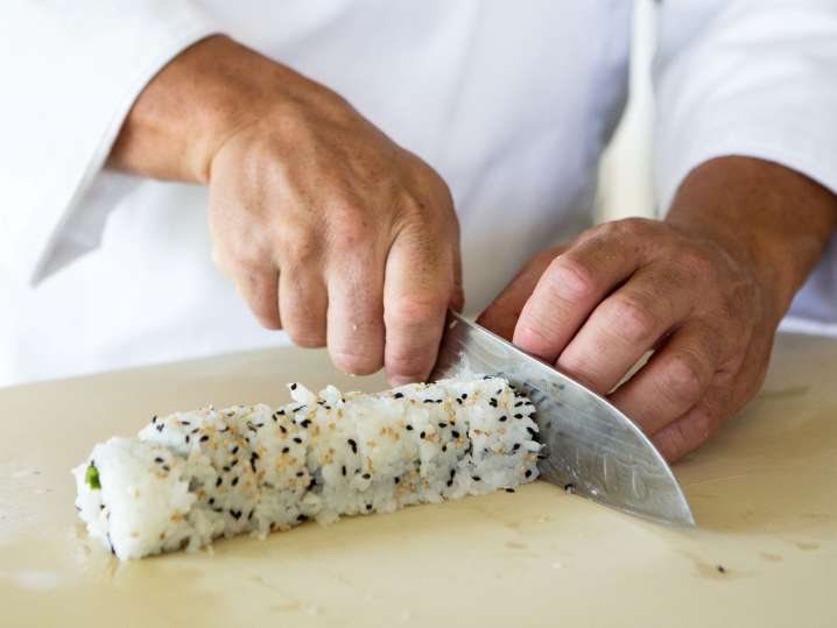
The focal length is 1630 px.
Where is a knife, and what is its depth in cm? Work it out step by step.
Position in the image: (572, 429)
Opposite edges: (447, 324), (694, 524)
Span in pixels = sqrt((694 - 447)^2 + (524 - 324)^2) = 318 px
Physical span: about 12.2 cm
Depth = focal length * physical span / span in pixels = 1630 * 12.2 / 318 = 62.5 cm
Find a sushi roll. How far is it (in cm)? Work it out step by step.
Position in the image: (304, 464)
Opposite edges: (77, 499), (535, 425)
Span in pixels = sqrt((535 - 77)^2 + (499 - 425)^2) = 464 px
Physical span: about 17.2 cm
Depth = focal length * physical span / span in pixels = 1630 * 17.2 / 464 = 60.4 cm
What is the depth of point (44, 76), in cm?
74.9
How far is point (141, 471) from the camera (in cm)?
57.1
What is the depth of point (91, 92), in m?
0.738
